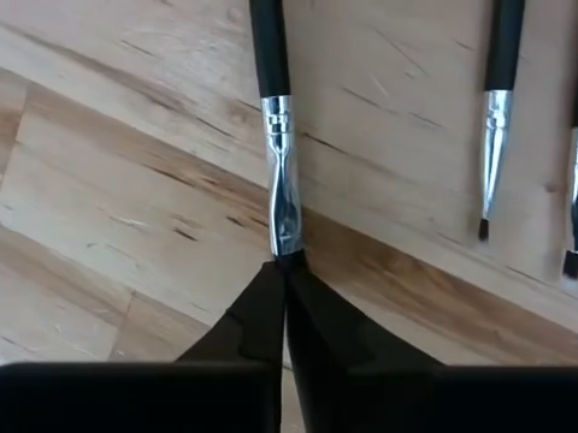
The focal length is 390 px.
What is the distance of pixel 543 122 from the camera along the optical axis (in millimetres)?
97

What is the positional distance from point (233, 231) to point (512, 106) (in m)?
0.074

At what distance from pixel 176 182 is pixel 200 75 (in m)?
0.028

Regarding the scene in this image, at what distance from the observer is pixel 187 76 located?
3.76 inches

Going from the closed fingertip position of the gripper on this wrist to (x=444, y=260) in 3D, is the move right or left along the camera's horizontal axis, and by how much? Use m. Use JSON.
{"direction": "right", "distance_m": 0.039}

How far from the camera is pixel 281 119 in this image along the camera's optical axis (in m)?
0.095

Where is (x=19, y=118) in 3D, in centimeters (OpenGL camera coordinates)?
(-7.2, 2.6, -9.7)

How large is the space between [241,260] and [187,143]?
1.32 inches

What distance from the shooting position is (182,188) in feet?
0.328

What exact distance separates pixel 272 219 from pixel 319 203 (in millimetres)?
13

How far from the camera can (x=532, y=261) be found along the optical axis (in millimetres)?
103

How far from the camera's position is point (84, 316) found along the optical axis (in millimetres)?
106

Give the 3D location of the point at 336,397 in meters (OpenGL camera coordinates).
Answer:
(0.008, -0.030, -0.066)

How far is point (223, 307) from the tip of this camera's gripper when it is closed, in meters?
0.019

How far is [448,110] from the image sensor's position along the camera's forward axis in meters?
0.097

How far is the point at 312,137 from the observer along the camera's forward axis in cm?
9.8

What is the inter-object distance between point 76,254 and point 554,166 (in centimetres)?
12.5

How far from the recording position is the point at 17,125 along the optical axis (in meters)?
0.098

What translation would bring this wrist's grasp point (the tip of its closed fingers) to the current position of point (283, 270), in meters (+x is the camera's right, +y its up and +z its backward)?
(-0.002, 0.006, 0.010)

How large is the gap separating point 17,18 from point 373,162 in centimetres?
9.8

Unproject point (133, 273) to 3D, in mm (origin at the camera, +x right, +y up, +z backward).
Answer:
(-43, -16, -104)
